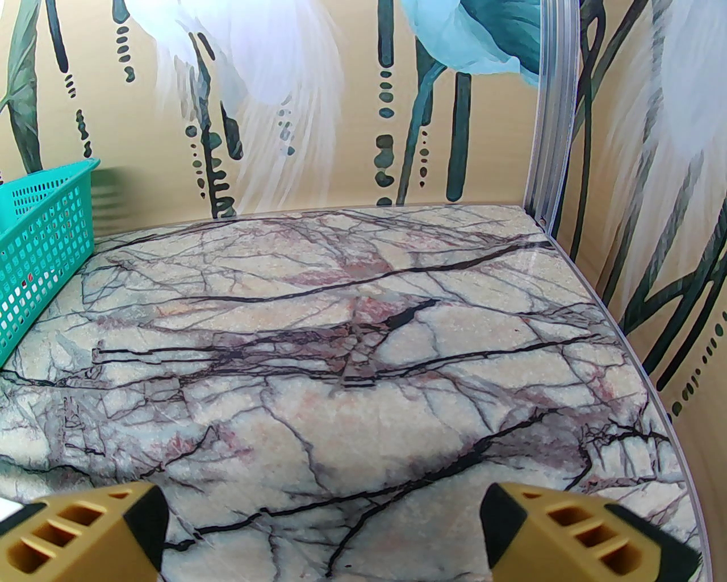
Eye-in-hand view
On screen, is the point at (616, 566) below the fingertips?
yes
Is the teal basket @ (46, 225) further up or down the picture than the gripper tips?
up
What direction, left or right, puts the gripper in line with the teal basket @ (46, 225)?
left
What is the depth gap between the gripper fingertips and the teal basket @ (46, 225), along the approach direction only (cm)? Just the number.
23.1
